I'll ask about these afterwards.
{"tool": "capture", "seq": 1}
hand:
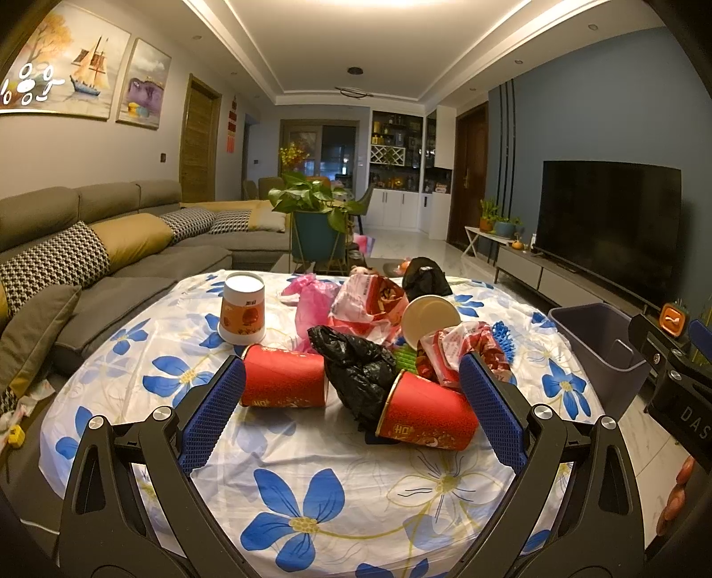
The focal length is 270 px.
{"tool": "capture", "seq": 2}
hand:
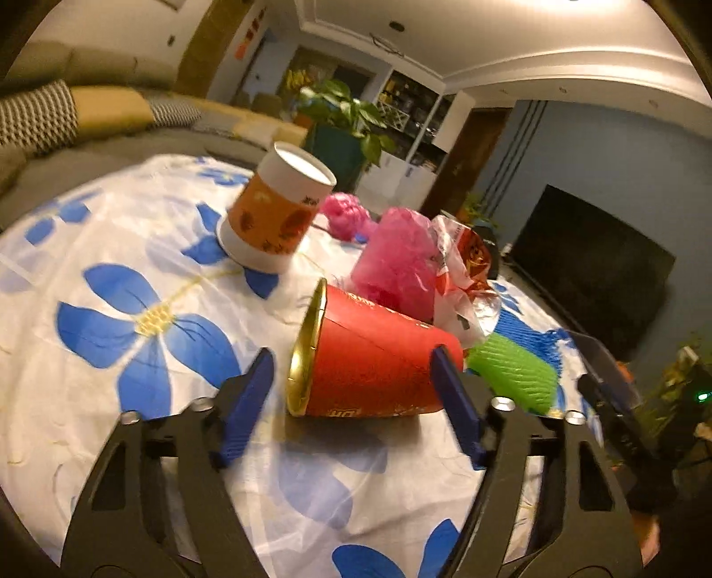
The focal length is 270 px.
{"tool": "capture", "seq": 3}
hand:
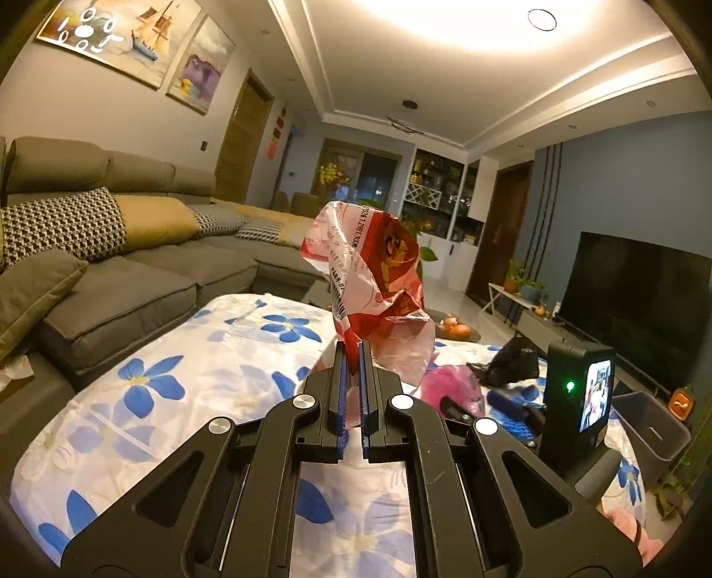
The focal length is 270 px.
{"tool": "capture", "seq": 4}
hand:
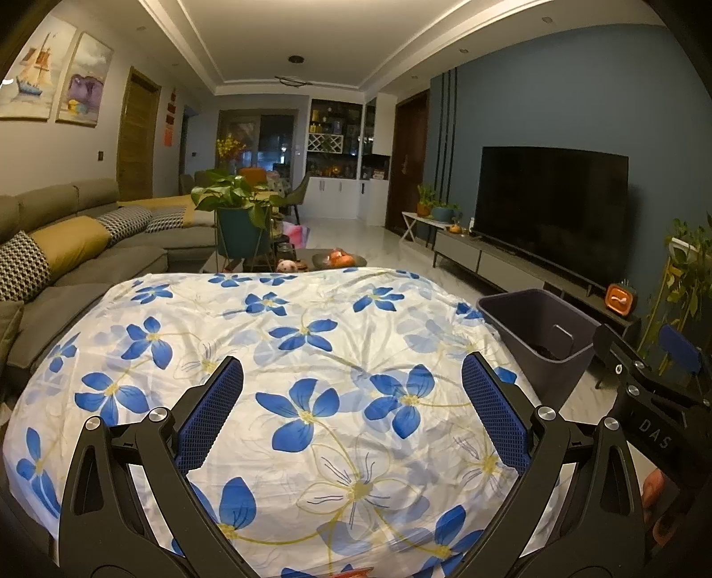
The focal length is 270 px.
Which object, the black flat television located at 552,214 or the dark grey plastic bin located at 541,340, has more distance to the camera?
the black flat television
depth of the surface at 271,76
350.5 cm
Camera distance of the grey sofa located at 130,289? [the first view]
83.2 cm
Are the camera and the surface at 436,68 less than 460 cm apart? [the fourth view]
yes
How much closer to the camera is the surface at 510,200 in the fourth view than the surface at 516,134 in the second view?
71.7 cm
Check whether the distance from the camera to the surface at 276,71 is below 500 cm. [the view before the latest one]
yes
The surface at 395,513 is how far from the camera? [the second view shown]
9.8 cm
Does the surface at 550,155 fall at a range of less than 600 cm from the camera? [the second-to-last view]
yes
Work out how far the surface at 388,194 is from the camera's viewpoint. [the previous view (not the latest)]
495.0 cm
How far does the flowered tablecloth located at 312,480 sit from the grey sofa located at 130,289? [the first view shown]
110.1 cm
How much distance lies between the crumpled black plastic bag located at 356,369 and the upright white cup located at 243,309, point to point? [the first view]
16.9 cm
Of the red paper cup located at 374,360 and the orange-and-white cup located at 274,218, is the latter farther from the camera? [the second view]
yes
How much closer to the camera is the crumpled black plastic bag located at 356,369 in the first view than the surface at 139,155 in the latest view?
198.3 cm
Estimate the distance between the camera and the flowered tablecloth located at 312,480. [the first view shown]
18.6 cm
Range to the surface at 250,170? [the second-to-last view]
322.2 cm
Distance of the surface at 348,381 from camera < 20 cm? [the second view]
yes
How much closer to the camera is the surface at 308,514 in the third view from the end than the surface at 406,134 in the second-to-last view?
443.0 cm
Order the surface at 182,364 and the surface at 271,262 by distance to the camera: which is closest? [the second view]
the surface at 182,364
